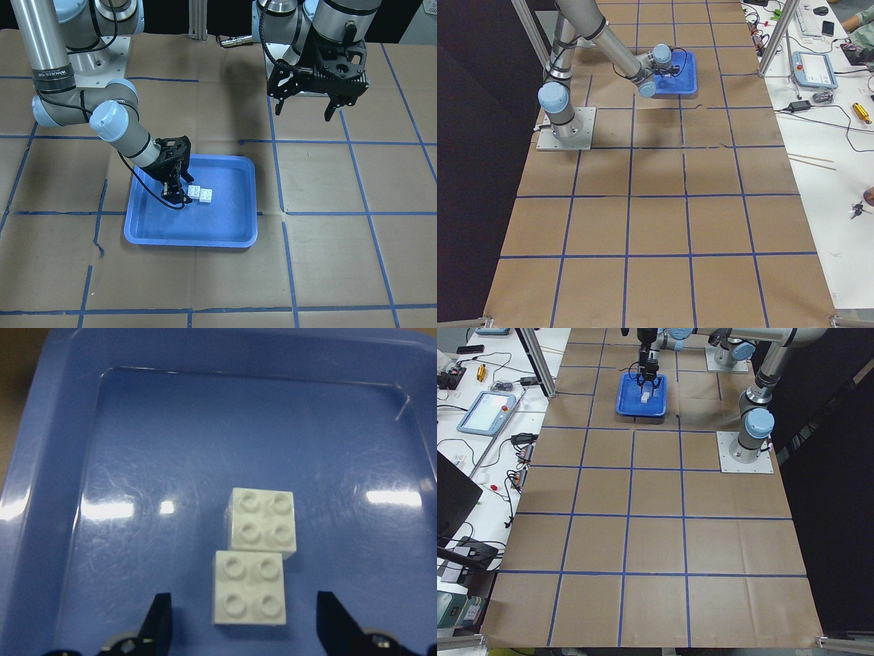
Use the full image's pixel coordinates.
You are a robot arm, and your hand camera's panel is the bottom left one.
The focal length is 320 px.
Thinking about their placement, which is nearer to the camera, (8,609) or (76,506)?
(8,609)

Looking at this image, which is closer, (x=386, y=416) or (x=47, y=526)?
(x=47, y=526)

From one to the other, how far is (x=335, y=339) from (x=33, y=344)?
0.666 ft

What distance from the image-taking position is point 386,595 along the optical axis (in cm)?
16.9

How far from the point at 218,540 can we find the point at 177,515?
0.088ft

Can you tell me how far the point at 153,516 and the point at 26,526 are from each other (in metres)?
0.060

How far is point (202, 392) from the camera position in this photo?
21.2 cm

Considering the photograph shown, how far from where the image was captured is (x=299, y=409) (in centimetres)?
21.5

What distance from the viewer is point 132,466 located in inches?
7.28

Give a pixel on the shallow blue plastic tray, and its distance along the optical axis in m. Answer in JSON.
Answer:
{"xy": [61, 485], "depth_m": 0.163}

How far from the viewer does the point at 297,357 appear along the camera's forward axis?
21.4cm

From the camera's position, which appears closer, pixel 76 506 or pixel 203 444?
pixel 76 506

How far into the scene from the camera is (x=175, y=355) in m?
0.209

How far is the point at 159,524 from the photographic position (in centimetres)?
17.2

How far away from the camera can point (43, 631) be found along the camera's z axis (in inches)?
5.55

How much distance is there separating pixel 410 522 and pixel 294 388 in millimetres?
115

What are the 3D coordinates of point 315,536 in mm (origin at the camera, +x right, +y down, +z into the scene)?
(54, 25, 179)

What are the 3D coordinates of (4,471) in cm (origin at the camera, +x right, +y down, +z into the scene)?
(-12.0, -1.1, 17.7)
